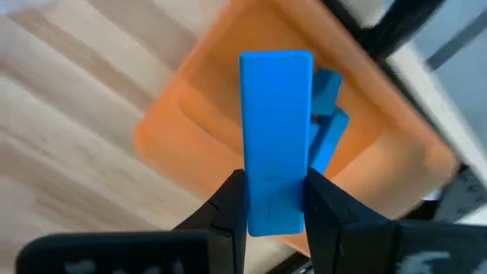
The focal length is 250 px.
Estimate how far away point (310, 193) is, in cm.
8.0
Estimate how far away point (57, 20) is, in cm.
17.0
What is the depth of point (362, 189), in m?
0.248
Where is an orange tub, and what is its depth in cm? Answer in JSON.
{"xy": [393, 163], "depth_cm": 22.8}
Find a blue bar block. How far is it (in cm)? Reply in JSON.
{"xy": [276, 71], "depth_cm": 7.9}
